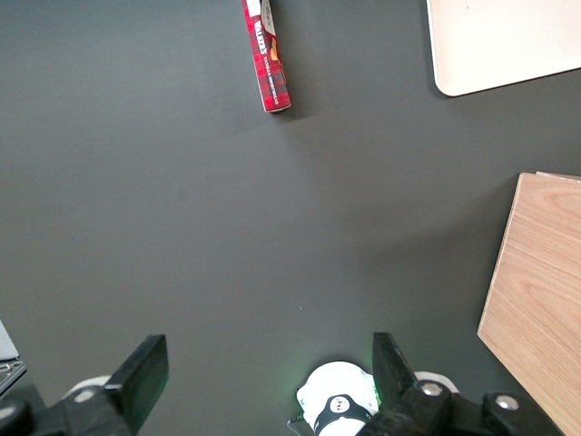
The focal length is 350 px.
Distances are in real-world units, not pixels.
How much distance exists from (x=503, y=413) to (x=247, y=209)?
0.61 metres

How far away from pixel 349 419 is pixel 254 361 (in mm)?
232

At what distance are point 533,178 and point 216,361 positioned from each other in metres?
0.72

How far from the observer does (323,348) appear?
29.95 inches

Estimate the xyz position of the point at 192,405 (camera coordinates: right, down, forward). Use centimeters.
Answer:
(-23.3, 42.1, 80.6)

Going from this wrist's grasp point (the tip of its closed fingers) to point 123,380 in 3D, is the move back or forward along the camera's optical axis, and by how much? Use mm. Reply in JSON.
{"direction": "back", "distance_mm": 50}

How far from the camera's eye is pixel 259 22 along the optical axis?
1.613ft

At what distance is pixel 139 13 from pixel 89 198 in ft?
1.13

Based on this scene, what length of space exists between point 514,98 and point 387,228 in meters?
0.32

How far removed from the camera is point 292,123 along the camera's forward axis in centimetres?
63.2

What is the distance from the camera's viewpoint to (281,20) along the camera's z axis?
58.7cm

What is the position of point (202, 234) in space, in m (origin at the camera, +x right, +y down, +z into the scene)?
(-0.177, 0.024, 0.691)

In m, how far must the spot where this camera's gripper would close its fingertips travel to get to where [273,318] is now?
0.60

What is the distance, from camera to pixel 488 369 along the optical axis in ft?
2.54

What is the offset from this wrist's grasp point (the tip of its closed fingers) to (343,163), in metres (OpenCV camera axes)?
(0.106, -0.161, 0.488)

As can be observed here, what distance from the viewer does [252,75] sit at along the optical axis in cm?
61.1

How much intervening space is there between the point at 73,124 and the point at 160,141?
15.9 centimetres

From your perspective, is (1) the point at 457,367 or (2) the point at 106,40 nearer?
(2) the point at 106,40

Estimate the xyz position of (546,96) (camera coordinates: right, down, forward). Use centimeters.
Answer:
(44.6, -22.2, 61.7)

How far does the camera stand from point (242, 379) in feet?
2.58

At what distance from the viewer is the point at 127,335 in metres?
0.76

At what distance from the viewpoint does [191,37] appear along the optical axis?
1.951 ft

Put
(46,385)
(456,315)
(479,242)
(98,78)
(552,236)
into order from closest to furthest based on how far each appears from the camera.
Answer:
1. (552,236)
2. (98,78)
3. (479,242)
4. (456,315)
5. (46,385)

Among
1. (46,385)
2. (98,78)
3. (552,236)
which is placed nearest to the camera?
(552,236)

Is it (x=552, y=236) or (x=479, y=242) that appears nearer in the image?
(x=552, y=236)

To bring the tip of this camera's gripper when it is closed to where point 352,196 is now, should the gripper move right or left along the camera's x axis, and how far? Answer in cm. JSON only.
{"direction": "right", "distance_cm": 12.5}
